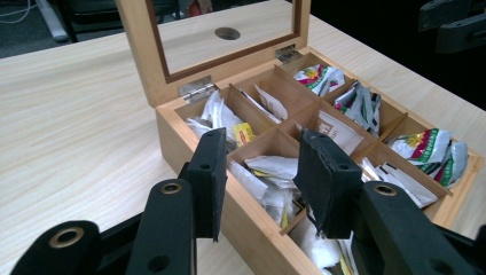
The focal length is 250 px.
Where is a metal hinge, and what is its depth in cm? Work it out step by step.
Pixel: (196, 91)
Edge pixels: (181, 96), (214, 84)
Span in the image = sqrt((214 - 181)^2 + (96 - 84)^2) = 35 px
Physical span: about 3.6 cm
Distance = focal length * physical span / span in the image = 250 * 3.6 / 35 = 25.7 cm
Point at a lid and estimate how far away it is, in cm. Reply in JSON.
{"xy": [211, 45], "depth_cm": 24.9}
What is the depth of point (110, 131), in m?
0.290
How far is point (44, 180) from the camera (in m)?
0.241
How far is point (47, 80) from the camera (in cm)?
32.8
